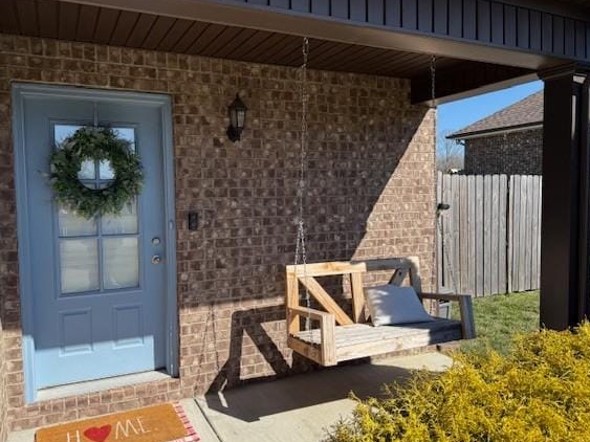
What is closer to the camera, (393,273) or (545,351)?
(545,351)

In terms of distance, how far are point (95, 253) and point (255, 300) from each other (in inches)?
50.2

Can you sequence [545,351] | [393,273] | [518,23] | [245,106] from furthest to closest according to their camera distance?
1. [393,273]
2. [245,106]
3. [518,23]
4. [545,351]

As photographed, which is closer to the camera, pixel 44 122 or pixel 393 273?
pixel 44 122

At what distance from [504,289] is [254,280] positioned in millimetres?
4619

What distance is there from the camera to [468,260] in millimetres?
6759

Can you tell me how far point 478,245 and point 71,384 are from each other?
5.36 meters

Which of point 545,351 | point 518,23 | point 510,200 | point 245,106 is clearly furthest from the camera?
point 510,200

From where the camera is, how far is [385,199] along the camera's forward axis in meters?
4.58

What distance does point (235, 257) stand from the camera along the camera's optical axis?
3.92m

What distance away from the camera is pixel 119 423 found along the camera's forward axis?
337 cm

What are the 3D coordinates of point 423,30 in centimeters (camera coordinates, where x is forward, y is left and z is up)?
(276, -71, 105)

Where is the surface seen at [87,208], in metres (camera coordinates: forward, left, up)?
(3.45, 1.45, 0.08)

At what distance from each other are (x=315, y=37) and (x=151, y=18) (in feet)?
3.40

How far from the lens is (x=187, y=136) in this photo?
369cm

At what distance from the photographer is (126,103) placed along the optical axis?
3.61 metres

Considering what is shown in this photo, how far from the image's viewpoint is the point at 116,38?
10.8 ft

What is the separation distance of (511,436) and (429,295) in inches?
108

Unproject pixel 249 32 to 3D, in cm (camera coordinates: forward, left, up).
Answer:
(325, 30, 123)

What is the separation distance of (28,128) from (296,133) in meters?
1.99

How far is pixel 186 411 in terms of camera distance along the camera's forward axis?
3564 millimetres

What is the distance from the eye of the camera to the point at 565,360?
2.13 metres

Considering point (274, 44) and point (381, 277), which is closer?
point (274, 44)
